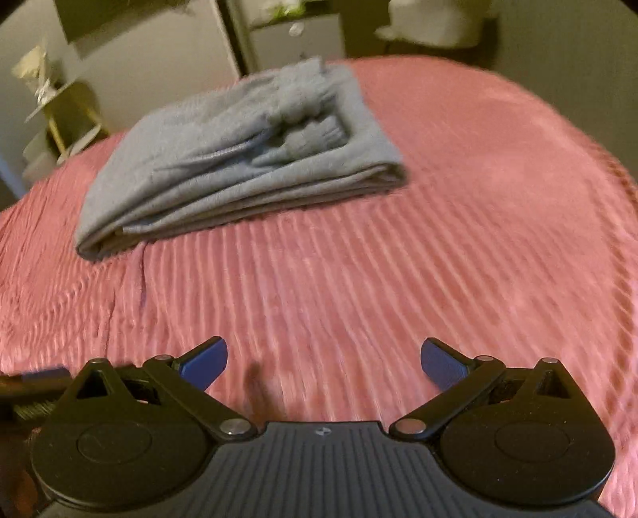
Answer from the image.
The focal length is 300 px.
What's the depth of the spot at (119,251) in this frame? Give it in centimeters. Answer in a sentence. The depth of the spot at (119,251) is 27.0 cm.
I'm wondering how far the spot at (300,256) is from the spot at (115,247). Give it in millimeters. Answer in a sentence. In the real scene, the spot at (115,247) and the spot at (300,256) are separated by 214 mm, point to point.
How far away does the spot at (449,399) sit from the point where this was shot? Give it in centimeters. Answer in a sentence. From where the picture was taken, the spot at (449,399) is about 6.5 cm away.
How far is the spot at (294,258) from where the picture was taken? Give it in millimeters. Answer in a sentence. The spot at (294,258) appears at a camera distance of 230 mm.
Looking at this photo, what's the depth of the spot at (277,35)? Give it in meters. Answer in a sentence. The spot at (277,35) sits 1.039 m from the camera.
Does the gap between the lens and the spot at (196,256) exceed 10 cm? yes
